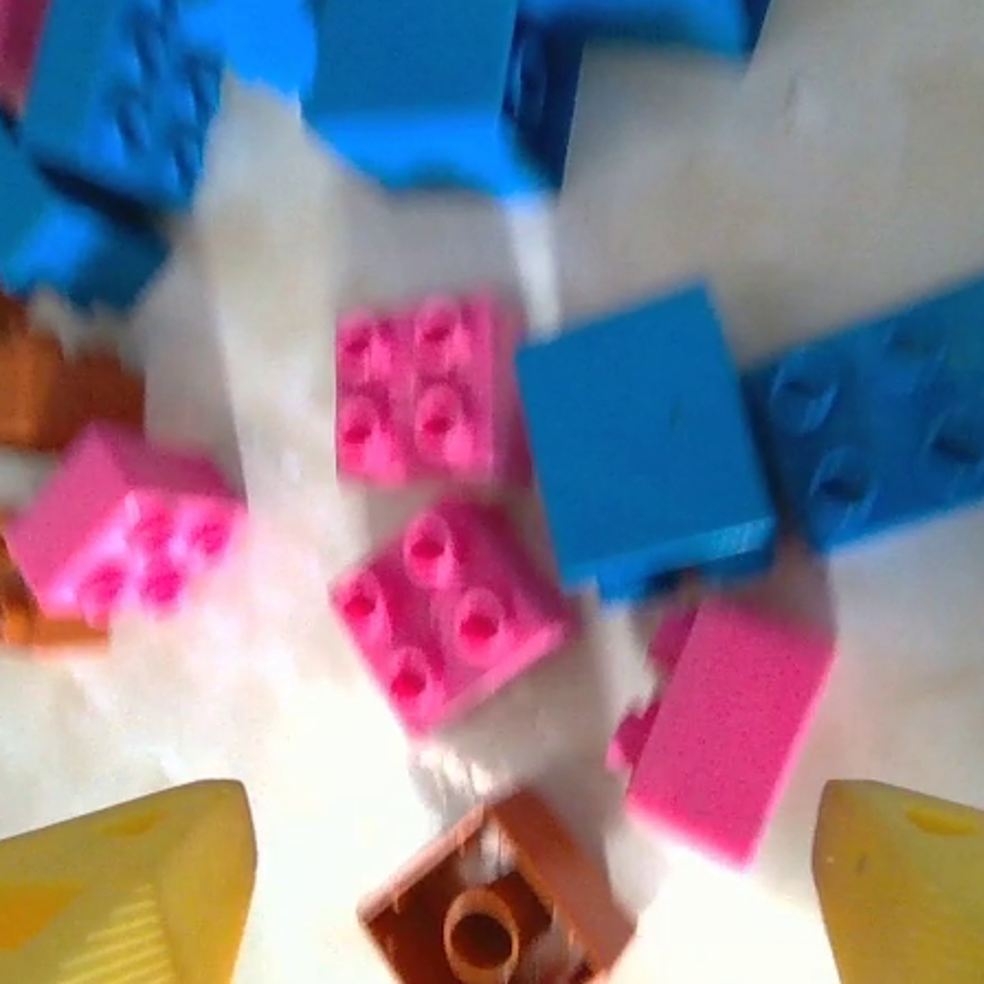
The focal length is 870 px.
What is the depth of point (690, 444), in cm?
12.3
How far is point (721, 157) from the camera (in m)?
0.158
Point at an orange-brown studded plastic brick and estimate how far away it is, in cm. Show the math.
Position in the image: (14, 394)
Endpoints: (29, 448), (42, 332)
Size in pixels = √((42 − 29)² + (448 − 332)²) = 117 px
True size ≈ 2.4 cm
Depth = focal length × true size ÷ size in pixels = 870 × 2.4 ÷ 117 = 17.8 cm
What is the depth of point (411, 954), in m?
0.146
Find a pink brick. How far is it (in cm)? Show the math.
Position in the image: (708, 752)
Endpoints: (670, 828), (758, 615)
Size in pixels = √((758 − 670)² + (828 − 615)²) = 230 px
True size ≈ 3.2 cm
Depth = focal length × true size ÷ size in pixels = 870 × 3.2 ÷ 230 = 12.1 cm
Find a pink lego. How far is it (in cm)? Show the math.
Position in the image: (453, 613)
Endpoints: (369, 665), (525, 555)
Size in pixels = √((525 − 369)² + (665 − 555)²) = 191 px
True size ≈ 3.3 cm
Depth = focal length × true size ÷ size in pixels = 870 × 3.3 ÷ 191 = 15.0 cm
